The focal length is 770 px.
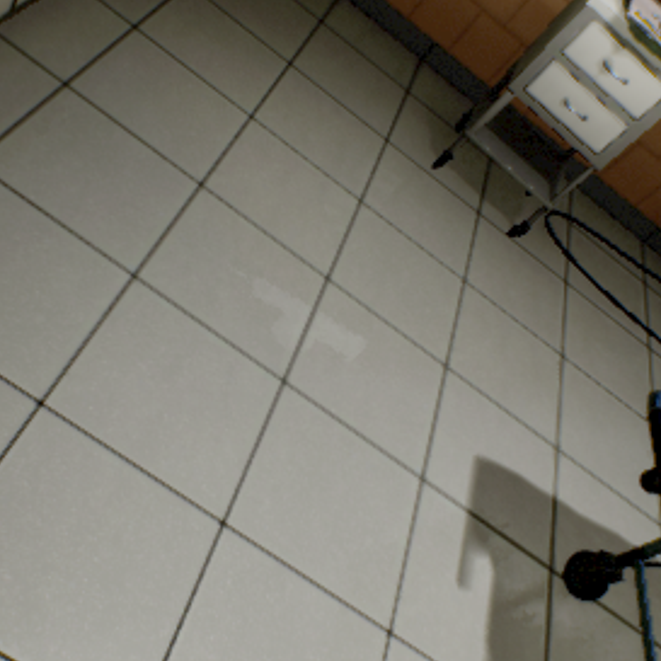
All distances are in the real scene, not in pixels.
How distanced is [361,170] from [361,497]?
1.42 meters

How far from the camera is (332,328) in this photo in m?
2.41

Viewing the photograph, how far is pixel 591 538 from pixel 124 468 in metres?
1.62

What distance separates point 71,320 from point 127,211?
450mm

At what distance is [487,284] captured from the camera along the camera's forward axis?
3106 mm

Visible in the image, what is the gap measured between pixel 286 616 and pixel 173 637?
295 millimetres

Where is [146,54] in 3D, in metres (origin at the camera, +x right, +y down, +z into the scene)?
(-0.64, -0.93, 2.63)

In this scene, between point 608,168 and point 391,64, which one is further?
point 608,168

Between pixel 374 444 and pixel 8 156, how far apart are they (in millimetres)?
1278

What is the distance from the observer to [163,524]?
1680mm

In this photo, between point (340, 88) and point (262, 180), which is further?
point (340, 88)

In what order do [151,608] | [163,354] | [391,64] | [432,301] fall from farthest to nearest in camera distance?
[391,64] > [432,301] > [163,354] > [151,608]

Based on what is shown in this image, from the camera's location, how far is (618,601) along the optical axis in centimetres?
248

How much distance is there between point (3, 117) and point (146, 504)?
1.16 m

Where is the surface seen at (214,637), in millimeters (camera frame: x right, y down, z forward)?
(-252, 657, 1603)

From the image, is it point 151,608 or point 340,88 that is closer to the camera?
point 151,608

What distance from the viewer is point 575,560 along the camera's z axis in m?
2.37

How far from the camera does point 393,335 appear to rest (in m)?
2.57

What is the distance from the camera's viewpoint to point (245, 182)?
2558 millimetres

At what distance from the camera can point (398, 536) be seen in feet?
6.83

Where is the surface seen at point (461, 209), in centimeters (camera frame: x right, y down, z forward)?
(53, -49, 332)

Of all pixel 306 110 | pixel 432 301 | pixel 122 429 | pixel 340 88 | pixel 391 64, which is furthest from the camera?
pixel 391 64

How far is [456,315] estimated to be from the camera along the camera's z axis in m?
2.85
